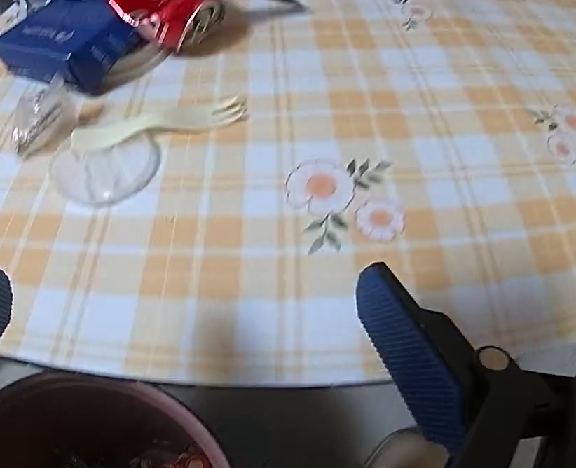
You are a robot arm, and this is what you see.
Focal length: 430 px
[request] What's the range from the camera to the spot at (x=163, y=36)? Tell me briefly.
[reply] The distance between the lens and the spot at (x=163, y=36) is 0.281 meters.
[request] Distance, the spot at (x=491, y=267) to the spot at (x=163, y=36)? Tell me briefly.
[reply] Straight-line distance, the spot at (x=491, y=267) to the spot at (x=163, y=36): 0.266 meters.
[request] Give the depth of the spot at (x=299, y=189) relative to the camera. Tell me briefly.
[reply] From the viewpoint of this photo, the spot at (x=299, y=189) is 0.239 meters away.
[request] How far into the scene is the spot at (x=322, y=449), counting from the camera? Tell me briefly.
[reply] The spot at (x=322, y=449) is at a depth of 0.599 meters.
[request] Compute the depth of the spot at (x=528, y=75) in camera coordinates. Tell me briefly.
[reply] Measured from the camera, the spot at (x=528, y=75) is 0.301 meters away.
